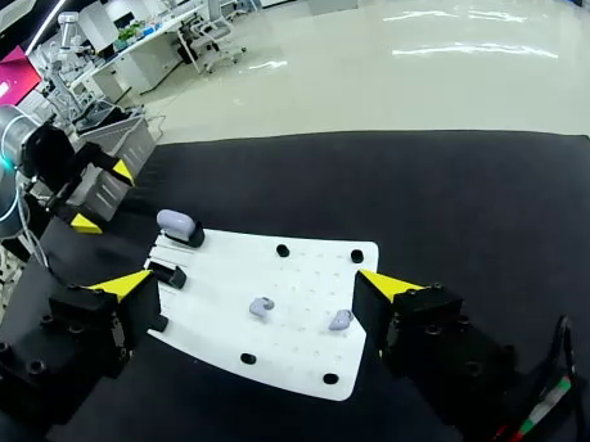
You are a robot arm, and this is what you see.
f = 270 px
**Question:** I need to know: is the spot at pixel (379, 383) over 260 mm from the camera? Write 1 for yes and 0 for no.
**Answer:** 0

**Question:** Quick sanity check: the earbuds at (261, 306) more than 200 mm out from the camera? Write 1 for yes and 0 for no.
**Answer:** 1

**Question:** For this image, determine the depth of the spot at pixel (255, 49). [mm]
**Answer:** 2836 mm

